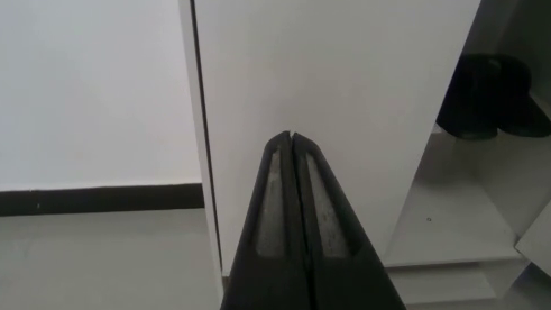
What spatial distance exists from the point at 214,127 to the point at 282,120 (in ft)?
0.213

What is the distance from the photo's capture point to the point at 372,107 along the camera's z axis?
36.4 cm

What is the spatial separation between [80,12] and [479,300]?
32.55 inches

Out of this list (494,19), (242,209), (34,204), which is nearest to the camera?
(242,209)

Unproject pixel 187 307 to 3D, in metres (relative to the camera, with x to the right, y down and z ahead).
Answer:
(-0.154, 0.267, 0.636)

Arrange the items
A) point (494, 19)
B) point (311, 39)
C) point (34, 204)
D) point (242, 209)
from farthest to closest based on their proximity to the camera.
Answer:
point (34, 204)
point (494, 19)
point (242, 209)
point (311, 39)

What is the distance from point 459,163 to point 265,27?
58.9 centimetres

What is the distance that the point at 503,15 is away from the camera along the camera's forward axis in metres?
0.604

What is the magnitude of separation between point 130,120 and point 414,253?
20.77 inches

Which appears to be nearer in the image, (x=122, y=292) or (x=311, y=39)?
(x=311, y=39)

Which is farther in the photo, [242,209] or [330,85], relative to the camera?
[242,209]

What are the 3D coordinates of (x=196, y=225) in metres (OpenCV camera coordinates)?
(-0.165, 0.147, 0.763)

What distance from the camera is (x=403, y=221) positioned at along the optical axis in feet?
2.045

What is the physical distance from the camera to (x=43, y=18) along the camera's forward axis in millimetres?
533

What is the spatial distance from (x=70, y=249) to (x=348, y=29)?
0.679 m

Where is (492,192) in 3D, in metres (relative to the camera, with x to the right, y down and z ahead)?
(0.383, 0.067, 0.665)

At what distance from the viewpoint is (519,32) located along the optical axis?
59.2 centimetres

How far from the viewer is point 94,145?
68.0 cm

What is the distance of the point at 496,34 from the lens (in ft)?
2.045

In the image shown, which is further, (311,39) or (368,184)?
(368,184)

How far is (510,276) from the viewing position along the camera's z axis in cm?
63.1

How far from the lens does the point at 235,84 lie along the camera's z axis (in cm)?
32.4

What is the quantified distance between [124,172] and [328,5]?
57.1cm
